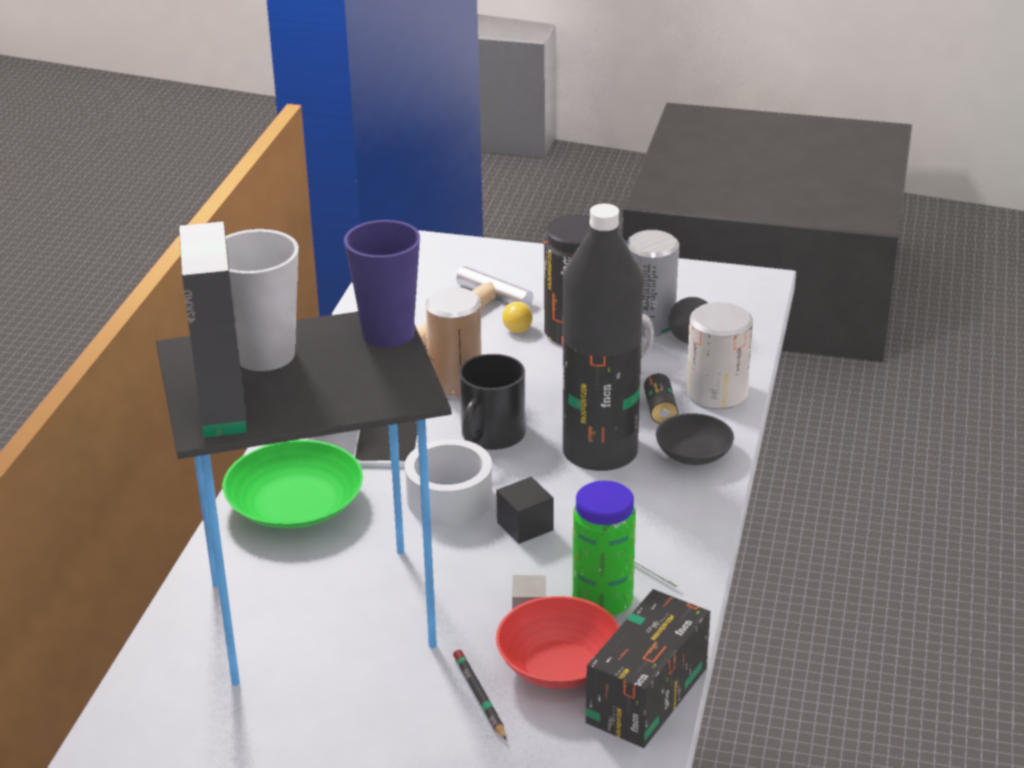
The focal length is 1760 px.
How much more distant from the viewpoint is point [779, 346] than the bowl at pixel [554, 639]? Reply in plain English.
Relative to the camera, point [779, 346] is deeper than the bowl at pixel [554, 639] by 0.46 metres.
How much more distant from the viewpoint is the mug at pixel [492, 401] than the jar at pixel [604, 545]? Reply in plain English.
Relative to the camera, the mug at pixel [492, 401] is deeper than the jar at pixel [604, 545] by 0.27 metres.
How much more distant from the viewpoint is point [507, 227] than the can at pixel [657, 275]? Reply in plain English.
Relative to the camera, point [507, 227] is deeper than the can at pixel [657, 275] by 2.19 metres.
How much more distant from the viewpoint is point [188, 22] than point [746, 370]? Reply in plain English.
Relative to the camera, point [188, 22] is deeper than point [746, 370] by 2.94 metres.
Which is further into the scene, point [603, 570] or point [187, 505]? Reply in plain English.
Depth comparison of point [603, 570] and point [187, 505]: the farther is point [187, 505].
